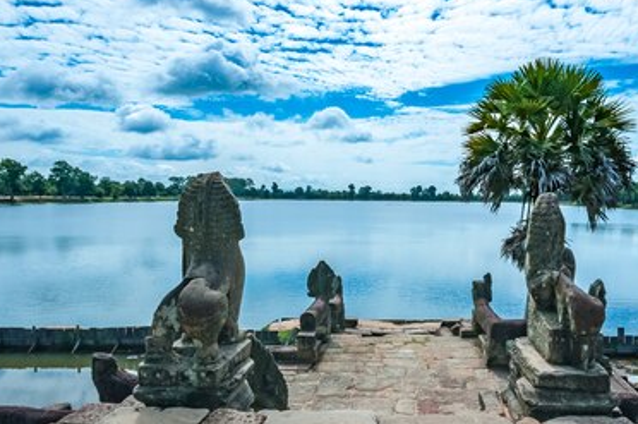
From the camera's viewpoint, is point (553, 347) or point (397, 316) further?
point (397, 316)

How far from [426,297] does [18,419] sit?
881 inches

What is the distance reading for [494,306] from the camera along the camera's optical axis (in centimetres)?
2178

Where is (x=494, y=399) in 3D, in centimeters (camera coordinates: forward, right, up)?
(460, 170, -181)

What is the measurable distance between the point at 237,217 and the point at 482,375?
476 cm

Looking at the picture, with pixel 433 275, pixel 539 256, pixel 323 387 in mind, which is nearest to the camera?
pixel 539 256

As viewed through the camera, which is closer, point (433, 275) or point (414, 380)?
point (414, 380)

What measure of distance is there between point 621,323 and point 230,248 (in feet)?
65.8

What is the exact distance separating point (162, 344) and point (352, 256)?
125ft

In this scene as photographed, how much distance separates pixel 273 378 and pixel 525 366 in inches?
88.4

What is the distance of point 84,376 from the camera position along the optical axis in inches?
613

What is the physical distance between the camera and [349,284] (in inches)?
1165

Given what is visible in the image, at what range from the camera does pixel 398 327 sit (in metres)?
11.2

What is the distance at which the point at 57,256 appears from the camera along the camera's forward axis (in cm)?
4318

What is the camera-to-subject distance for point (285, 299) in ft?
85.2

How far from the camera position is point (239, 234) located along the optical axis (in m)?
4.23

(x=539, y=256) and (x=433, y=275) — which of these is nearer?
(x=539, y=256)

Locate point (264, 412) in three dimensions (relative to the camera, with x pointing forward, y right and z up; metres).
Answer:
(3.48, -0.35, -1.37)

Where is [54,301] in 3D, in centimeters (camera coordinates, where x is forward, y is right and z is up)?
(2736, -1292, -450)

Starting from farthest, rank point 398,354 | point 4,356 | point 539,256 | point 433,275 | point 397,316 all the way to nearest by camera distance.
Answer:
point 433,275 > point 397,316 > point 4,356 > point 398,354 > point 539,256

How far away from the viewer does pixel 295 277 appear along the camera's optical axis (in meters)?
31.8

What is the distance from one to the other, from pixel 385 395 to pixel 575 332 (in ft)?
11.5

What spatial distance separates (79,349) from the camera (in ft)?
57.1
